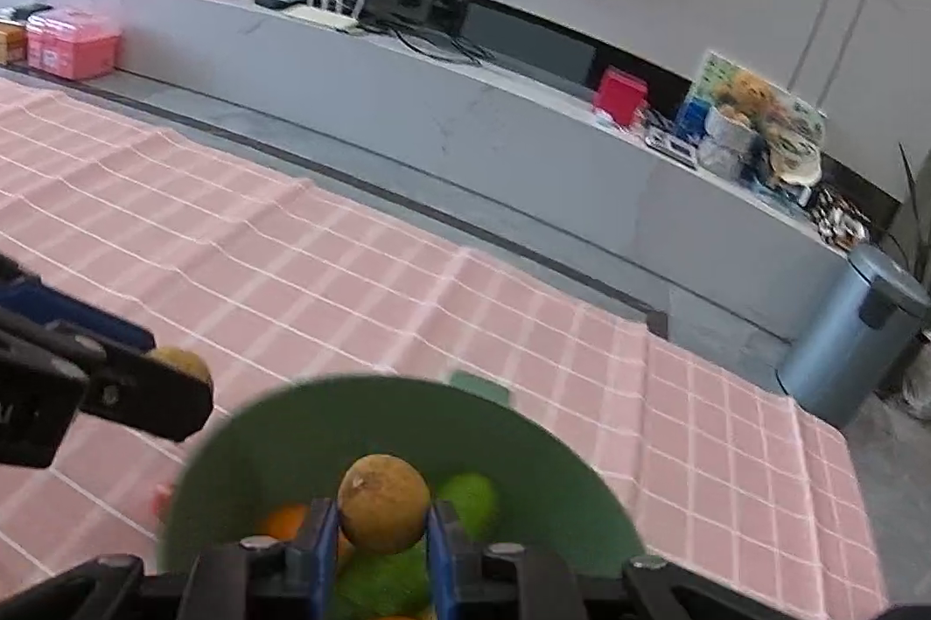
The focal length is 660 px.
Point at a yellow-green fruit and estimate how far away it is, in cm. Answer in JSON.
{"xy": [382, 499], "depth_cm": 15.1}
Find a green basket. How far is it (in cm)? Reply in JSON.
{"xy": [290, 449], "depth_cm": 29.3}
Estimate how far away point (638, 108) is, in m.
1.572
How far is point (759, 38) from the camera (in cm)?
141.6
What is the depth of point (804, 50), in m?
1.374
